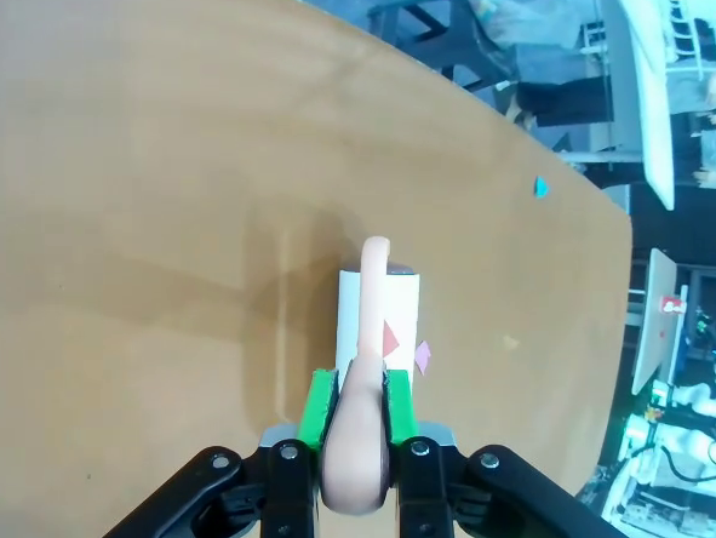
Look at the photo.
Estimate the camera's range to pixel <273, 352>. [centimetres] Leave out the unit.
22.7

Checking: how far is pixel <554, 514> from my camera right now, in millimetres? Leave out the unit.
81

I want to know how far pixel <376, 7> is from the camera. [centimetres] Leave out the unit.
135.9

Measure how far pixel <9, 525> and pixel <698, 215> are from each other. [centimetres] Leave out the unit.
494.4

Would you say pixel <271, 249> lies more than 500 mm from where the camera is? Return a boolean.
false

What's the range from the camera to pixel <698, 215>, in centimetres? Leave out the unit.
346.0

